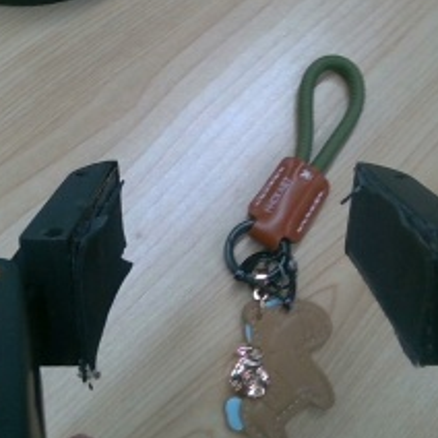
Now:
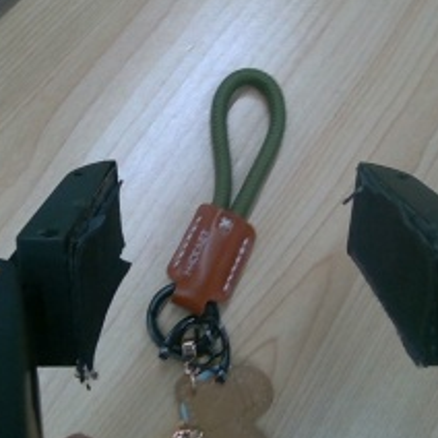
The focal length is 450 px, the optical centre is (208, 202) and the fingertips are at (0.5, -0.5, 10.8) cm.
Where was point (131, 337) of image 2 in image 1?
[207, 262]
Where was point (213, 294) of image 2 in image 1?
[288, 233]
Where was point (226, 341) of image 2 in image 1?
[293, 278]
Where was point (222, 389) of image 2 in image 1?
[285, 318]
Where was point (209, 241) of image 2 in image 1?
[290, 187]
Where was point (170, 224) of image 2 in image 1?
[253, 173]
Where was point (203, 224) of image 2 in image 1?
[285, 173]
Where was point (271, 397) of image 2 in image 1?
[328, 335]
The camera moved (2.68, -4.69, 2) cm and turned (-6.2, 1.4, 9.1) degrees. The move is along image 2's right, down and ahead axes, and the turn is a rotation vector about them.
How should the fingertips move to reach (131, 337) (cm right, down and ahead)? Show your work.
Same point in image 1: (207, 262)
Lens distortion: small
With the camera's turn undone = (207, 262) rotated by (6.2, -1.4, -9.1) degrees = (202, 213)
Parallax in y = 213 - 337 = -124 px
Pixels from centre = 213 - 202 = 11 px
Depth = (focal length * move down - pixels from centre * move ahead) / parallax = (450 * (-4.69) - 11 * 2) / (-124) = (-2110.5 - 22) / (-124) = -2132.5 / (-124) = 17.2 cm
Right of the camera = (x - centre x) * depth / focal length = (131 - 208) * 17.2 / 450 = -2.9 cm
Down from the camera = (y - centre y) * depth / focal length = (337 - 202) * 17.2 / 450 = 5.2 cm
Offset = (right, down, depth) - fingertips = (-2.9, 5.2, 17.2) - (0.5, -0.5, 10.8) = (-3.4, 5.7, 6.4) cm
Would the fingertips close on that exact spot? no
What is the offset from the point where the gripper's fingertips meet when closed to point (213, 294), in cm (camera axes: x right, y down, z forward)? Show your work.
Same point in image 1: (288, 233)
Lens distortion: small
With the camera's turn undone = (288, 233) rotated by (6.2, -1.4, -9.1) degrees = (277, 172)
Parallax in y = 172 - 294 = -122 px
Pixels from centre = 172 - 202 = -30 px
Depth = (focal length * move down - pixels from centre * move ahead) / parallax = (450 * (-4.69) - (-30) * 2) / (-122) = (-2110.5 - (-60)) / (-122) = -2050.5 / (-122) = 16.8 cm
Right of the camera = (x - centre x) * depth / focal length = (213 - 208) * 16.8 / 450 = 0.2 cm
Down from the camera = (y - centre y) * depth / focal length = (294 - 202) * 16.8 / 450 = 3.4 cm
Offset = (right, down, depth) - fingertips = (0.2, 3.4, 16.8) - (0.5, -0.5, 10.8) = (-0.3, 3.9, 6.0) cm
Would the fingertips close on that exact spot? no
